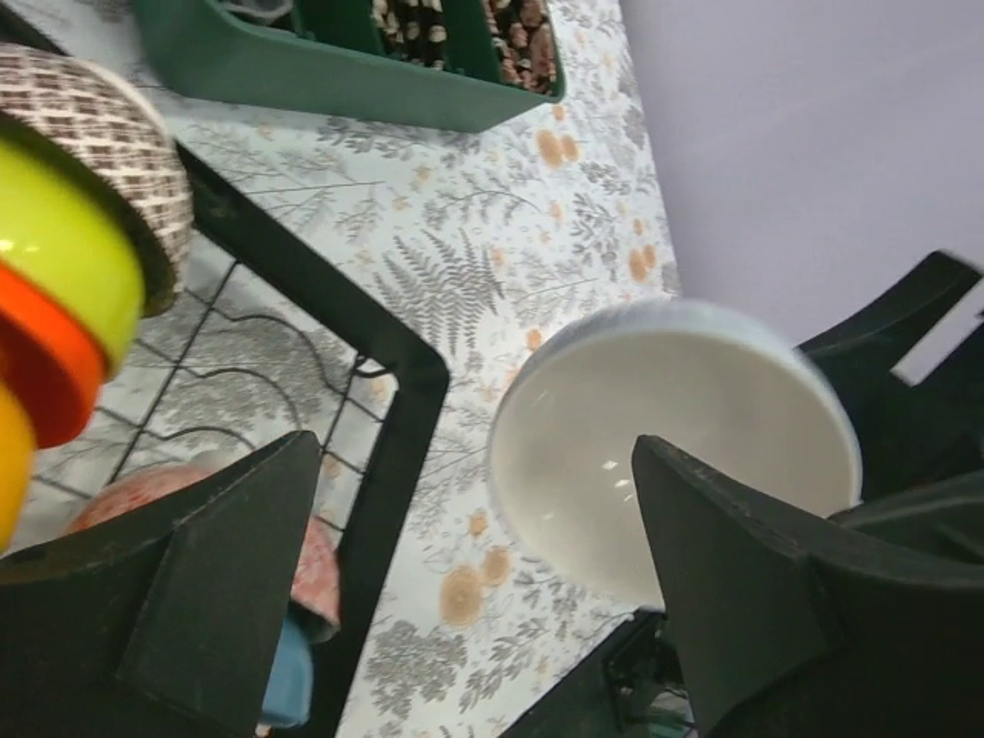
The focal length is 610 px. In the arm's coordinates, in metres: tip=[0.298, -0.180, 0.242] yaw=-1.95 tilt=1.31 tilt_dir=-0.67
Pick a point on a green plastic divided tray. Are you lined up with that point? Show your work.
Green plastic divided tray: pixel (326, 68)
Spot straight below the gripper: (143, 499)
Error right in the picture ≈ 0.029 m
Error up in the picture ≈ 0.233 m
Picture right, in the arm's axes = (cos(yaw), sin(yaw)) = (cos(-1.95), sin(-1.95)) = (-0.370, -0.929)
Picture up, in the arm's axes = (-sin(yaw), cos(yaw)) = (0.929, -0.370)
Move = error right * picture right + error up * picture up = 0.029 * (-0.370, -0.929) + 0.233 * (0.929, -0.370) = (0.206, -0.113) m
Target = tip + move = (0.298, -0.180) + (0.206, -0.113) = (0.504, -0.293) m
Length of the move = sqrt(0.206^2 + (-0.113)^2) = 0.235 m
Lined up (within 0.02 m)? 0.235 >= 0.02, so no
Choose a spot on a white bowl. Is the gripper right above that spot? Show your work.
White bowl: pixel (692, 372)
Spot straight below the gripper: (143, 499)
Error right in the picture ≈ 0.059 m
Error up in the picture ≈ 0.027 m
Picture right, in the arm's axes = (cos(yaw), sin(yaw)) = (cos(-1.95), sin(-1.95)) = (-0.370, -0.929)
Picture up, in the arm's axes = (-sin(yaw), cos(yaw)) = (0.929, -0.370)
Move = error right * picture right + error up * picture up = 0.059 * (-0.370, -0.929) + 0.027 * (0.929, -0.370) = (0.003, -0.065) m
Target = tip + move = (0.298, -0.180) + (0.003, -0.065) = (0.301, -0.245) m
Length of the move = sqrt(0.003^2 + (-0.065)^2) = 0.065 m
Lined up (within 0.02 m)? 0.065 >= 0.02, so no
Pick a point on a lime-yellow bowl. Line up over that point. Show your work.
Lime-yellow bowl: pixel (63, 242)
Spot straight below the gripper: (143, 499)
Error right in the picture ≈ -0.075 m
Error up in the picture ≈ 0.067 m
Picture right, in the arm's axes = (cos(yaw), sin(yaw)) = (cos(-1.95), sin(-1.95)) = (-0.370, -0.929)
Picture up, in the arm's axes = (-sin(yaw), cos(yaw)) = (0.929, -0.370)
Move = error right * picture right + error up * picture up = -0.075 * (-0.370, -0.929) + 0.067 * (0.929, -0.370) = (0.090, 0.045) m
Target = tip + move = (0.298, -0.180) + (0.090, 0.045) = (0.388, -0.135) m
Length of the move = sqrt(0.090^2 + 0.045^2) = 0.101 m
Lined up before moving (within 0.02 m)? 0.101 >= 0.02, so no
